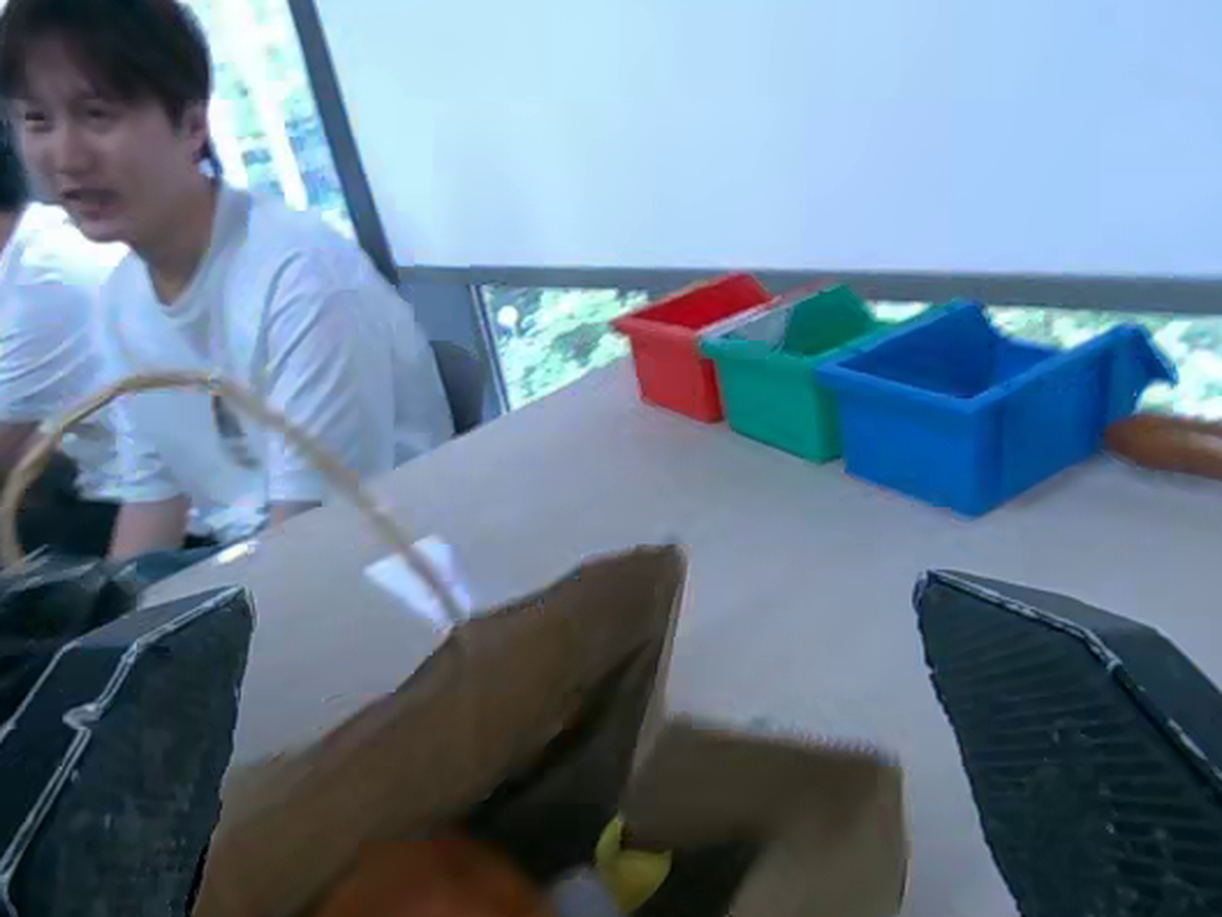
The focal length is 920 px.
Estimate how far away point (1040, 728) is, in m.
0.080
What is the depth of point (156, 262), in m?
0.926
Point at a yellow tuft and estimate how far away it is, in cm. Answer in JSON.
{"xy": [628, 867], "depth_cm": 26.6}
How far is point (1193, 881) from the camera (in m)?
0.062
